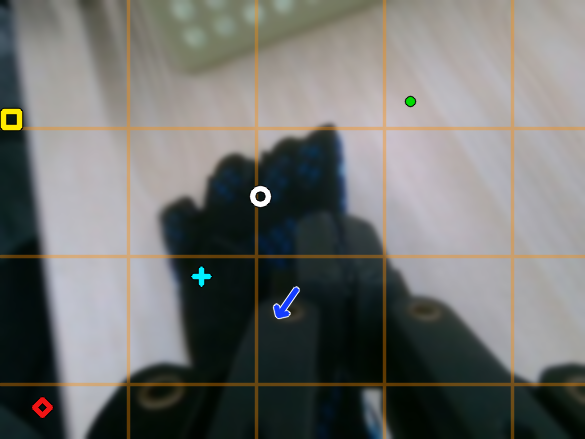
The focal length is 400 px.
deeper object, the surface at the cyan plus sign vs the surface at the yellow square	The surface at the yellow square
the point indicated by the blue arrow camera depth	7.1 centimetres
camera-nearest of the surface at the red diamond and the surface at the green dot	The surface at the green dot
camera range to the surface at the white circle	16.5 centimetres
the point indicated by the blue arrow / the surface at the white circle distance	9.8 centimetres
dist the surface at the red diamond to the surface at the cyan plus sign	18.2 centimetres
